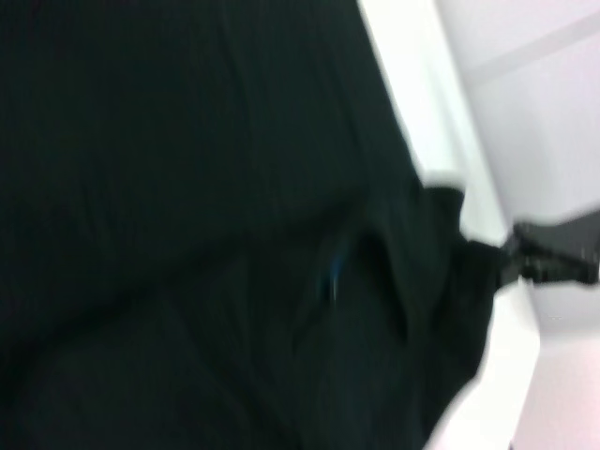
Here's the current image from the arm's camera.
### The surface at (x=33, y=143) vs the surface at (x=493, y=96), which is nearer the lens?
The surface at (x=33, y=143), by the look of it.

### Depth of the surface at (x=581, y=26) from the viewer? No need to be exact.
Estimated at 76 centimetres.

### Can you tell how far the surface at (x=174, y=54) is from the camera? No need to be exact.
It's roughly 29 centimetres from the lens.

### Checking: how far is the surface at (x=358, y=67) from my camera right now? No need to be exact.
Its depth is about 49 centimetres.

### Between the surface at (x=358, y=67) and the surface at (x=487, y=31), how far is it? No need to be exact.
Roughly 42 centimetres in a straight line.

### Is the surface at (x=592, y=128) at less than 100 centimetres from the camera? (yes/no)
Yes

